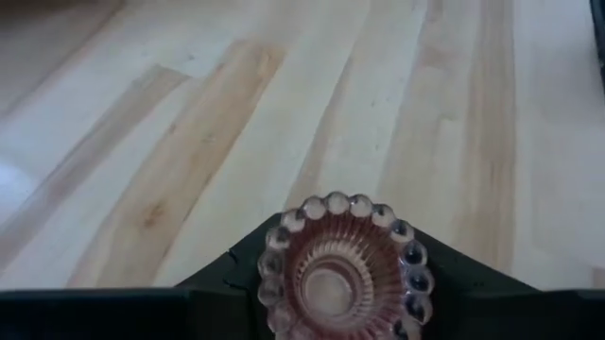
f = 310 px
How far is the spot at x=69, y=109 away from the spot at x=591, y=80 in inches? Somewhere around 14.5 in.
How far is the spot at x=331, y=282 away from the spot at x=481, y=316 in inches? Somewhere around 1.4 in.
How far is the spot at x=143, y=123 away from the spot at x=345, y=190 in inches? Somewhere around 5.1 in.
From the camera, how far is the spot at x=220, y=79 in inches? 8.2 in or so.
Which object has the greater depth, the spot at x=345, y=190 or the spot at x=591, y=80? It would be the spot at x=591, y=80.
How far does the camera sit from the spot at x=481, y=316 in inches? Depth: 2.1 in.
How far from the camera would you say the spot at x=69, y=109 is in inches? About 7.5 in.
